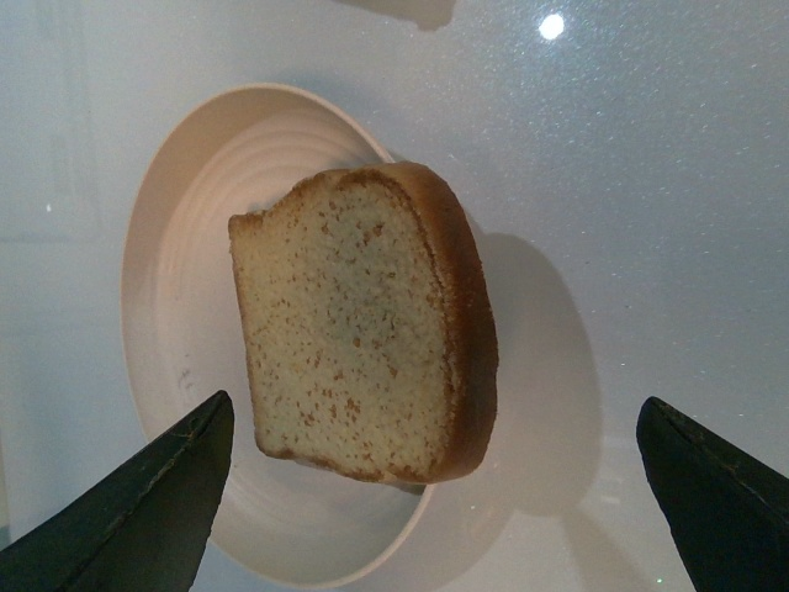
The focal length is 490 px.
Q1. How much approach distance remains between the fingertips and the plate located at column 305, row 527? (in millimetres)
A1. approximately 71mm

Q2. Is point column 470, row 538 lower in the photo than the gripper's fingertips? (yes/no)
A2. yes

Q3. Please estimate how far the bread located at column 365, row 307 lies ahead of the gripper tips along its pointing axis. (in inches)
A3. approximately 2.3in

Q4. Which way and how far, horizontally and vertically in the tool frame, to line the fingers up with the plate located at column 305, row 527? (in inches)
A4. 2.0in to the left, 5.5in down

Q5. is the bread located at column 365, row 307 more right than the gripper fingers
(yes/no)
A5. no

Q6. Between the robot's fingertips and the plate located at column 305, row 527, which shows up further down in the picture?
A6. the plate located at column 305, row 527

